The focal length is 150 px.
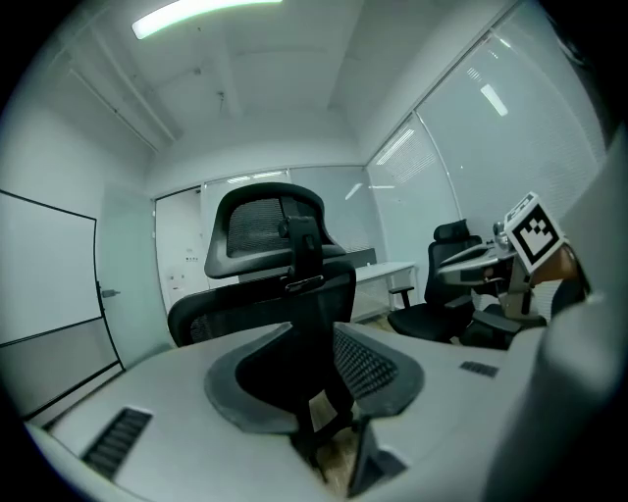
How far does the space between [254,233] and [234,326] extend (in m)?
0.183

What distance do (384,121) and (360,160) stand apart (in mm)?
764

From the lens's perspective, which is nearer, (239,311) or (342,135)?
(239,311)

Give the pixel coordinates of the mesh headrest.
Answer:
[260, 226]

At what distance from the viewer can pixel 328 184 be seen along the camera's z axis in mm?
2131

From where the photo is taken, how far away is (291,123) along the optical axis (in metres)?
2.082

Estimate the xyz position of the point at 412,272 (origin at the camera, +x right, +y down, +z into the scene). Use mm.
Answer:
(1255, 267, 1684)

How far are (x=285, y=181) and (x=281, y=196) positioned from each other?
1.969 meters

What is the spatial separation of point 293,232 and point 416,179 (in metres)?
1.852

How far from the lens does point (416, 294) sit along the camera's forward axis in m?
1.675

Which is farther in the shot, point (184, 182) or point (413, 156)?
point (184, 182)

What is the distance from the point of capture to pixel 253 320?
26.3cm

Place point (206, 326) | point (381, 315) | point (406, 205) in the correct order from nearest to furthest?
point (206, 326)
point (406, 205)
point (381, 315)

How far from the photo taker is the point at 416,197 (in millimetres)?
1481

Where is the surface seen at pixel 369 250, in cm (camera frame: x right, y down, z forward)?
(83.0, -1.2, 215.6)

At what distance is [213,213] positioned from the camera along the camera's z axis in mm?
1819

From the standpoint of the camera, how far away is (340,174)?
2.176 meters

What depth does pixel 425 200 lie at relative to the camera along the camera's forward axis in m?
1.372
